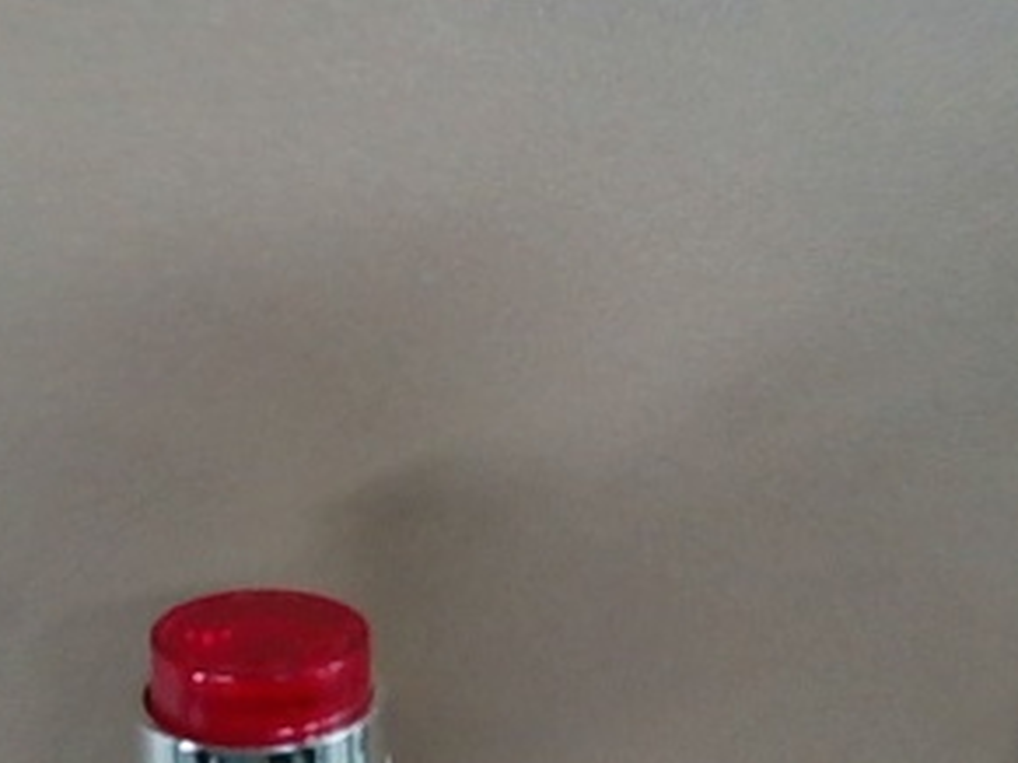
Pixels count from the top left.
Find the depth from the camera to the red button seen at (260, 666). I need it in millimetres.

Around 145 mm.

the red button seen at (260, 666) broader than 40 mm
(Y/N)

N.

